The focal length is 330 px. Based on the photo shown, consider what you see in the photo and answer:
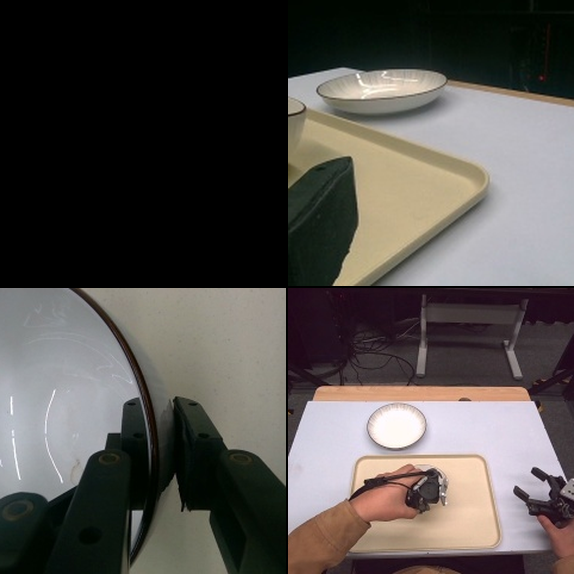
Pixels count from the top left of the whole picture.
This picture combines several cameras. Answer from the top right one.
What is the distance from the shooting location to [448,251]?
0.619ft

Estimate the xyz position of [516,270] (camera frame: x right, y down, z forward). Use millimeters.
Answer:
(47, 70, 174)

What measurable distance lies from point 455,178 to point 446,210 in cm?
4.3

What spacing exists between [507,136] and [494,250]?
0.566ft

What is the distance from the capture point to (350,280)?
171 millimetres

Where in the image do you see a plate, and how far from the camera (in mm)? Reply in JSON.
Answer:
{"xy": [381, 89], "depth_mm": 521}

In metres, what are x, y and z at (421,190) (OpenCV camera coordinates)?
(-0.007, 0.036, 0.248)

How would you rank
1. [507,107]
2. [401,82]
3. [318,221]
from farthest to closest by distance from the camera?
[401,82]
[507,107]
[318,221]

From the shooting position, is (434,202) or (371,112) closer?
(434,202)

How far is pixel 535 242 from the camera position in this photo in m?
0.19

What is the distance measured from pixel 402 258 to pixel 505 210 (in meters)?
0.08

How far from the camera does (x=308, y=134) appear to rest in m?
0.37

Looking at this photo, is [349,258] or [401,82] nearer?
[349,258]

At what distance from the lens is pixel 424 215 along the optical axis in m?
0.22

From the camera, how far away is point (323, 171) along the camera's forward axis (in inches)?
3.37

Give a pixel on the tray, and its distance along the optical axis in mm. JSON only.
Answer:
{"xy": [395, 176], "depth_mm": 270}

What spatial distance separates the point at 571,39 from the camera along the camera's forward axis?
167.9 centimetres

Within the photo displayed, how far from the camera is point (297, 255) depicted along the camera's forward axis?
6.3 centimetres

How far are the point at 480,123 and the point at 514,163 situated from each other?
3.97 inches
